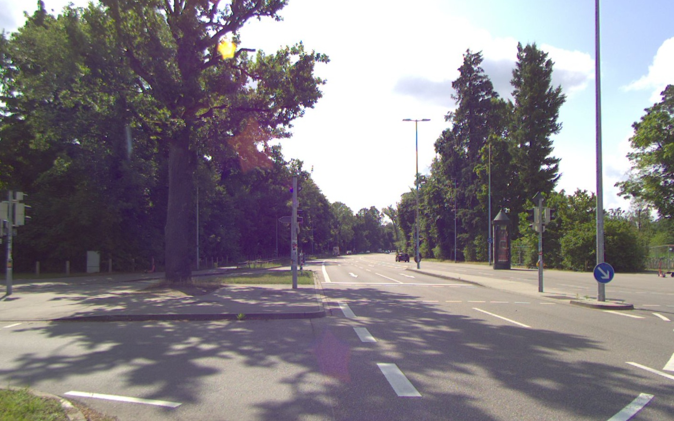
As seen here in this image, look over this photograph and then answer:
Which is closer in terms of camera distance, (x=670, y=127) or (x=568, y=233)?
(x=568, y=233)

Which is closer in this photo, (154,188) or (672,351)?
(672,351)

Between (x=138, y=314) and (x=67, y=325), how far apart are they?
1502mm

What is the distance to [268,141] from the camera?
7097 centimetres

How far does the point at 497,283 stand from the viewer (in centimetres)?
2055

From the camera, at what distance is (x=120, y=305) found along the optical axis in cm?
1153

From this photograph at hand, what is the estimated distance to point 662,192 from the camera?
6199 cm

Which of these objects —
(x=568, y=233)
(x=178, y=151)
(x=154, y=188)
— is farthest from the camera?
(x=568, y=233)

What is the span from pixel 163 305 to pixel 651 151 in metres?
61.6

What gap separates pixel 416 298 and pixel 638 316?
5.35 m

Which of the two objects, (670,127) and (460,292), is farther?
(670,127)

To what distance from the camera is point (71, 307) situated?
11.3 metres

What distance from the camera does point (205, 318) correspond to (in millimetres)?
9893

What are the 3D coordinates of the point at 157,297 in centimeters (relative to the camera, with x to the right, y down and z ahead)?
(-517, 239, 1310)

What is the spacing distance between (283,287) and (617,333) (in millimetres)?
10757

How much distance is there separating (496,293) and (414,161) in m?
25.1

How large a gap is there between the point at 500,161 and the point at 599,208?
771 inches

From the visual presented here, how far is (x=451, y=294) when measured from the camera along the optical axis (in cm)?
1484

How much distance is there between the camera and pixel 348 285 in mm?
18414

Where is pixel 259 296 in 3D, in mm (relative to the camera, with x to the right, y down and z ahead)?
(-2301, 2432, 13553)

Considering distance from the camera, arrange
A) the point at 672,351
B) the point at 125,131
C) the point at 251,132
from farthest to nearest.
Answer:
the point at 125,131
the point at 251,132
the point at 672,351

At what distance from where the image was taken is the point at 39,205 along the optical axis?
1146 inches

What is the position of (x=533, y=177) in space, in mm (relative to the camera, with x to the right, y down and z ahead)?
(22349, -3511, 55324)
